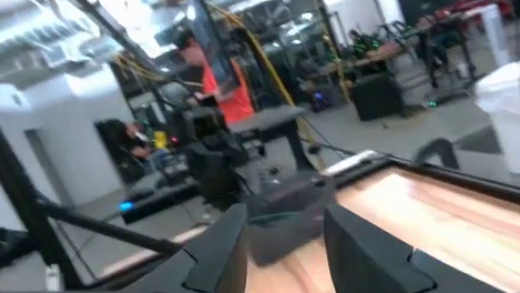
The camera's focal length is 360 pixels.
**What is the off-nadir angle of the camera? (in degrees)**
80

